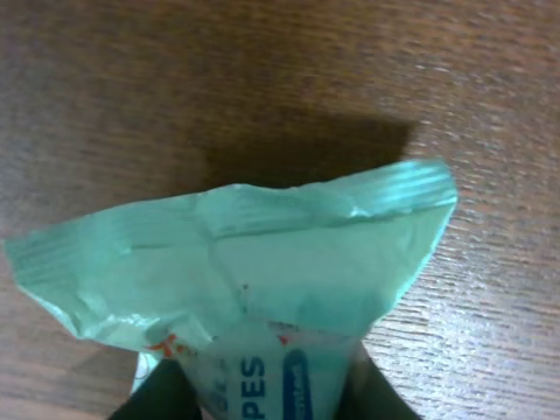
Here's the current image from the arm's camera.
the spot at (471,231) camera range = 9.7 centimetres
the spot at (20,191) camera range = 9.4 centimetres
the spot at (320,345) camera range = 6.6 centimetres
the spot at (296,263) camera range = 7.2 centimetres
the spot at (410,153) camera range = 8.9 centimetres
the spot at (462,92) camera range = 8.5 centimetres
